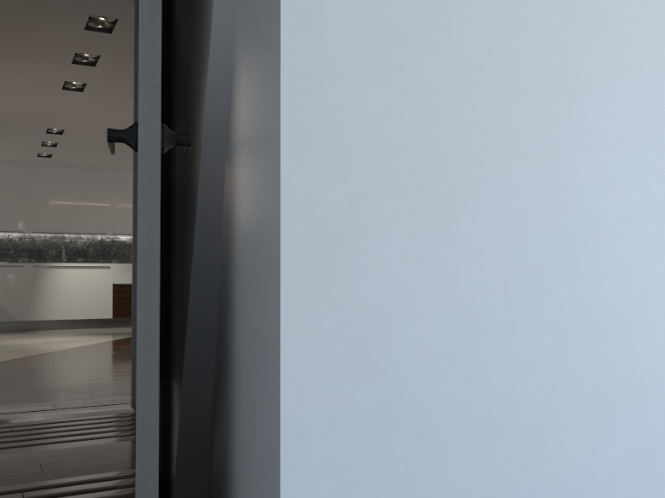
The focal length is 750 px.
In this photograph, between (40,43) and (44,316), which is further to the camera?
(44,316)

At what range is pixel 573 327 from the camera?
103 cm

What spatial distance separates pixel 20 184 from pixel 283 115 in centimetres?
1220

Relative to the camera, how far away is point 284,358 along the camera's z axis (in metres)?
0.94

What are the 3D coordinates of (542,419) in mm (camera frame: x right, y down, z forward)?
(291, 239, 1015)

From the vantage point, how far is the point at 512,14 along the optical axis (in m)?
1.03

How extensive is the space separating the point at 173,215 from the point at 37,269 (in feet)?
33.8

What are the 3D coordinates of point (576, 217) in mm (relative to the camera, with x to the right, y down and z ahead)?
(349, -45, 1043)

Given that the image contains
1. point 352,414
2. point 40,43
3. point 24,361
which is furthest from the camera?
point 24,361

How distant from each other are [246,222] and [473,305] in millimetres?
483

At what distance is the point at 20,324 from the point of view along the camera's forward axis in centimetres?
1185

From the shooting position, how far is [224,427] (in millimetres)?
1754

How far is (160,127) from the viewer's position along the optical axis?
59.0 inches

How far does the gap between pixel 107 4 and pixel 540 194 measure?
15.6 ft

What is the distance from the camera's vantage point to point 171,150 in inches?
95.1

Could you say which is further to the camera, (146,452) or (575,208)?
(146,452)

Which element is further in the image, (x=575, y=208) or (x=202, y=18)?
(x=202, y=18)

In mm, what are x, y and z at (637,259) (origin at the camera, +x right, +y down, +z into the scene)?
(451, 16, 1064)

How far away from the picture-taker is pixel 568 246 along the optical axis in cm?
104

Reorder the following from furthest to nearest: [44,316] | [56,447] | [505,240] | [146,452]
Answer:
[44,316]
[56,447]
[146,452]
[505,240]

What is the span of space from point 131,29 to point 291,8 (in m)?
5.08

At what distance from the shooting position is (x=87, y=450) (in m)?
3.23

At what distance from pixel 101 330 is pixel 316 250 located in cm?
1130
